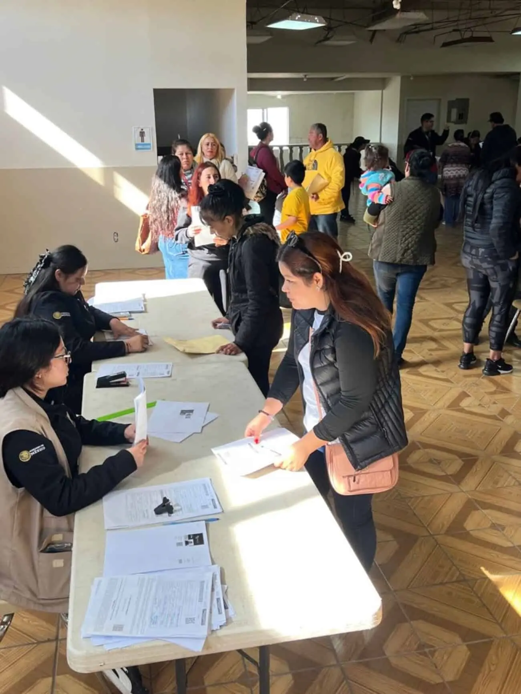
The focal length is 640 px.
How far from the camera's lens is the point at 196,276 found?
412 cm

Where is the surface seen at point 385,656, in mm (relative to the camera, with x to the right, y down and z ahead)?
(417, 1036, 2133)

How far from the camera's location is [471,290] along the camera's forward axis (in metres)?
4.36

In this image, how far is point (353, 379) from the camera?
174 cm

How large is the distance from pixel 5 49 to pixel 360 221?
20.9 feet

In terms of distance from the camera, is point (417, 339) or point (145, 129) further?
point (145, 129)

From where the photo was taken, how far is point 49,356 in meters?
1.77

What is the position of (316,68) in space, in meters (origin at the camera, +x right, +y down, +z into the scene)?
(1.18, -5.84, 13.33)

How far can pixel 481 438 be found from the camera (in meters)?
3.60

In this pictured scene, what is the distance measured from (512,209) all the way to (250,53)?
35.0 feet

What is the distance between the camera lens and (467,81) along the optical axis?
15.5 m

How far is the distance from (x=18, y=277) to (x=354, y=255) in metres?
4.22

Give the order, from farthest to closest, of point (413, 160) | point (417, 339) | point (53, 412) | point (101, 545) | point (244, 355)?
point (417, 339), point (413, 160), point (244, 355), point (53, 412), point (101, 545)

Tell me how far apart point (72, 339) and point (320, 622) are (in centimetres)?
177

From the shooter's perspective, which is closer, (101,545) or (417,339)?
(101,545)

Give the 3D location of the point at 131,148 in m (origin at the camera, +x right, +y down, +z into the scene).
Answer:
(-1.51, -2.32, 7.42)

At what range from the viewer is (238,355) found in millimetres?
2754

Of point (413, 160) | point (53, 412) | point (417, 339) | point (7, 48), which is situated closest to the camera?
point (53, 412)

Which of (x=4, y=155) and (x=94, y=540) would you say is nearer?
(x=94, y=540)

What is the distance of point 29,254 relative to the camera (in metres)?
7.77

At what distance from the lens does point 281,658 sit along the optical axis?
2.13 meters

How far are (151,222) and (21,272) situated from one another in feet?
12.5

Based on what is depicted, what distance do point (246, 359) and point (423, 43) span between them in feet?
43.4
